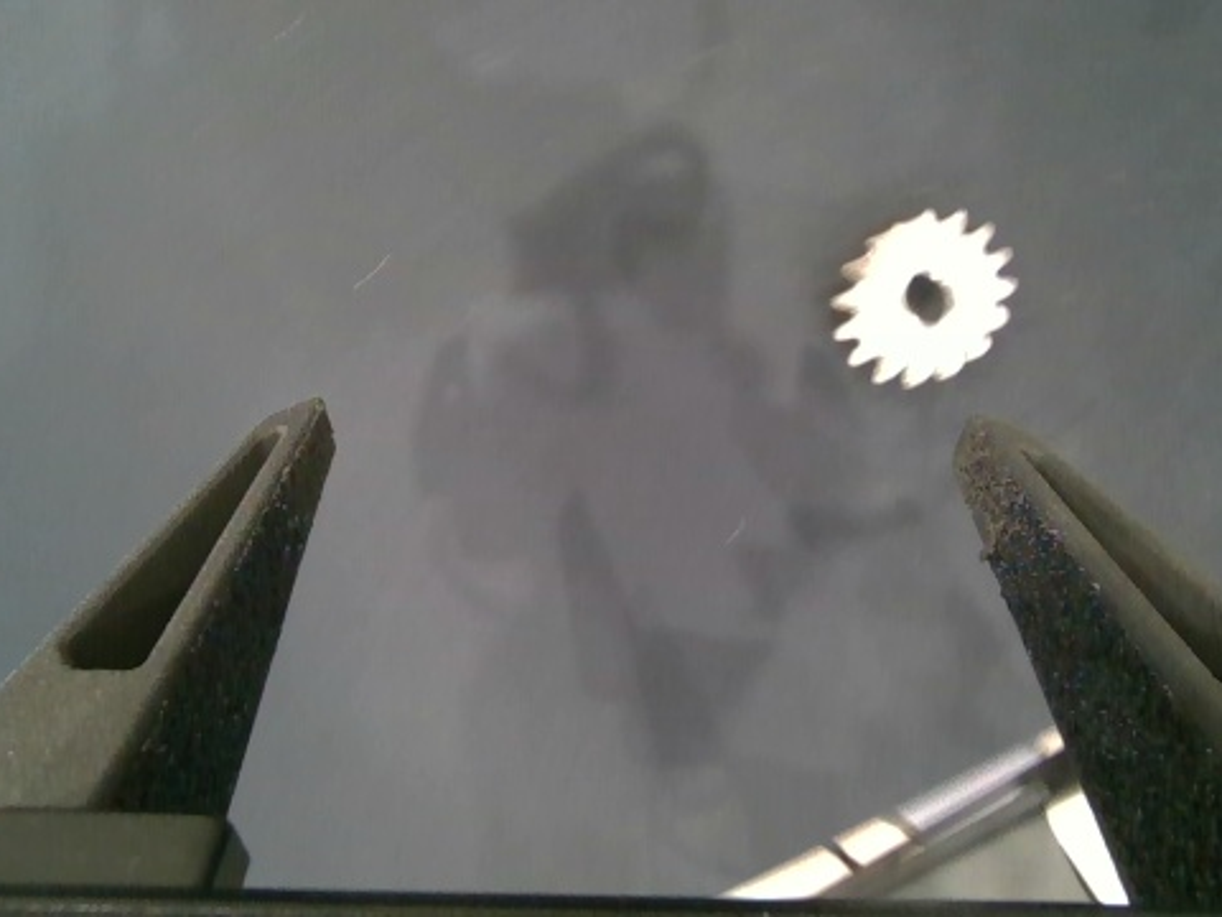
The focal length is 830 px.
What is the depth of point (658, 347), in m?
0.238
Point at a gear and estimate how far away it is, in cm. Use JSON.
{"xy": [927, 291], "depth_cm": 21.2}
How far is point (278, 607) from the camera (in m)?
0.105
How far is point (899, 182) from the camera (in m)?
0.223
